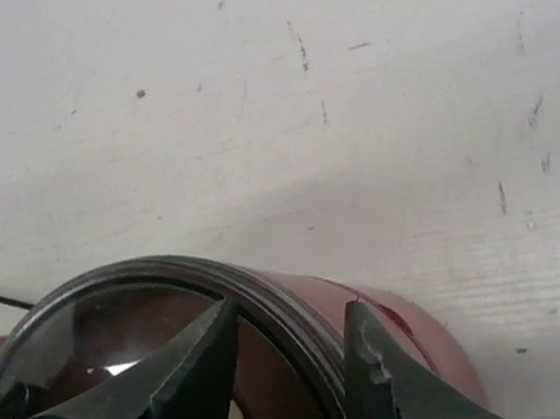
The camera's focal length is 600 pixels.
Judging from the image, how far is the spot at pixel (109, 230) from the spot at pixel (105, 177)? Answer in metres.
0.035 metres

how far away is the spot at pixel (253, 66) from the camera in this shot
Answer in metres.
0.349 metres

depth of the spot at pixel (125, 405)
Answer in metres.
0.082 metres

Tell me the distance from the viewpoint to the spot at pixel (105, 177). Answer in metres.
0.387 metres

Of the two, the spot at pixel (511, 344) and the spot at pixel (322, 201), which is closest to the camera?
The spot at pixel (511, 344)

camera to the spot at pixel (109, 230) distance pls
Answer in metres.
0.378 metres

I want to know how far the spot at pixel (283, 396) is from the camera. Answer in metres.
0.161 metres

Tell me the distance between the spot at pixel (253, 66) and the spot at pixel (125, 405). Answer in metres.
0.288 metres

